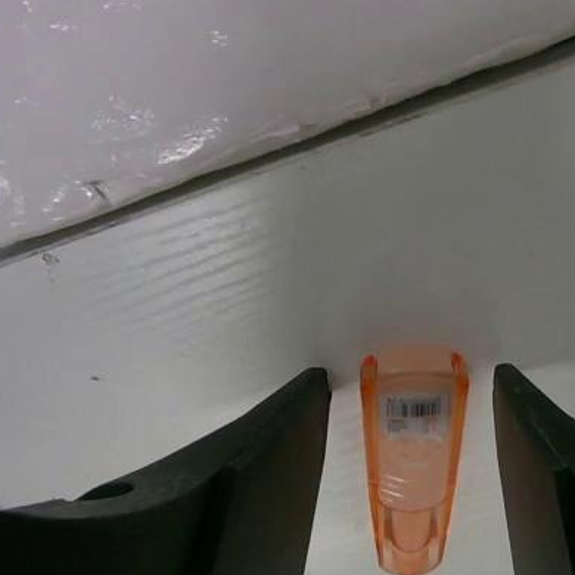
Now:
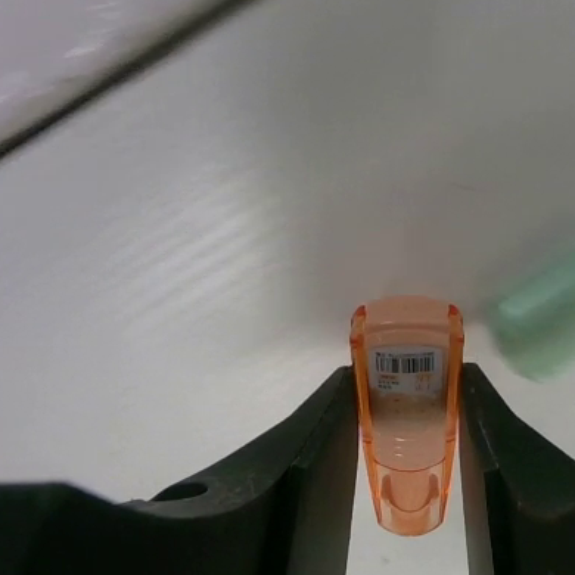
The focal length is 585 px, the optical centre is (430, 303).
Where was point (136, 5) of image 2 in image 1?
[433, 60]
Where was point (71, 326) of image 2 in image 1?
[240, 344]
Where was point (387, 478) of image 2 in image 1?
moved
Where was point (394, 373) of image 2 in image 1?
moved
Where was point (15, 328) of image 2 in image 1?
[185, 335]
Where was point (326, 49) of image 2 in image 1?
out of view
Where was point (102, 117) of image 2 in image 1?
[355, 155]
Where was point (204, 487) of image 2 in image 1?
on the gripper
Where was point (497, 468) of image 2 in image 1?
on the gripper
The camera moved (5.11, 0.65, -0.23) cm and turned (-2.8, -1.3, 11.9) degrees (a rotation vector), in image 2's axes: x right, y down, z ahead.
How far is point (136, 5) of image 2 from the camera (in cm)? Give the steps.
Same point in image 1: (433, 60)
Lens distortion: small
With the camera's turn undone = (433, 60) rotated by (2.8, 1.3, -11.9) degrees = (392, 29)
Disparity in x = 392 - 136 = 256 px
Pixels from centre = 392 - 430 = -38 px
Depth = (focal length * move right - pixels from centre * move ahead) / disparity = (585 * 5.11 - (-38) * (-0.23)) / 256 = (2989.35 - 8.74) / 256 = 2980.61 / 256 = 11.6 cm
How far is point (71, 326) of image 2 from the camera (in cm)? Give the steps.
Same point in image 1: (240, 344)
Lens distortion: small
With the camera's turn undone = (240, 344) rotated by (2.8, 1.3, -11.9) degrees = (265, 352)
Disparity in x = 265 - 71 = 194 px
Pixels from centre = 265 - 430 = -165 px
Depth = (focal length * move right - pixels from centre * move ahead) / disparity = (585 * 5.11 - (-165) * (-0.23)) / 194 = (2989.35 - 37.95) / 194 = 2951.4 / 194 = 15.2 cm
